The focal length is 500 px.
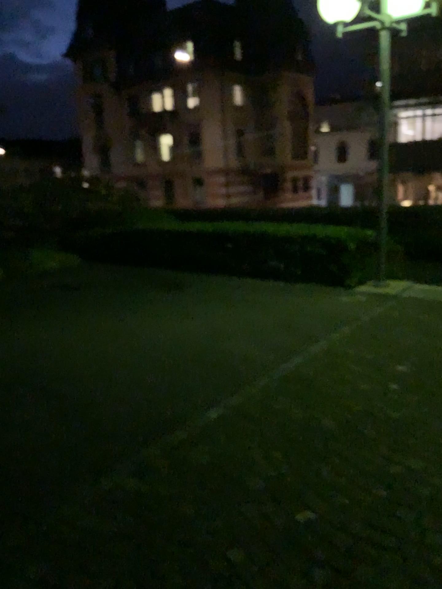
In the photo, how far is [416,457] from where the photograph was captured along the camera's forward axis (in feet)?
8.68

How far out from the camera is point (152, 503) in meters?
2.37

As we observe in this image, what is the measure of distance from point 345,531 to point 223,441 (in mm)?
932

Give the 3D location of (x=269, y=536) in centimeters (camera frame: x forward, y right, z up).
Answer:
(212, 21, -105)

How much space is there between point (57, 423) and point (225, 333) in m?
2.09

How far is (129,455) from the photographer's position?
2.80 m

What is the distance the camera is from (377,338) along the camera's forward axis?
4.60 meters

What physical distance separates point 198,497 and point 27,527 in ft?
2.55

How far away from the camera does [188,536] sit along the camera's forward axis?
214 centimetres

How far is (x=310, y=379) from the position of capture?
3.72m

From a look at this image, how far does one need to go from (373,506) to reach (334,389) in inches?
50.9

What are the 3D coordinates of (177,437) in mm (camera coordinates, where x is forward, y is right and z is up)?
(2967, -254, -886)

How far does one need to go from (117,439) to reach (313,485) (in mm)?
1185

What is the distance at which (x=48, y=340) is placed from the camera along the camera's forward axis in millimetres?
4949

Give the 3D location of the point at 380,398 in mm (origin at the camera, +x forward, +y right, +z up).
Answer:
(3375, 1079, -743)

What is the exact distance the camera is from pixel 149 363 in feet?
13.8

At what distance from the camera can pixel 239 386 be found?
12.0 ft
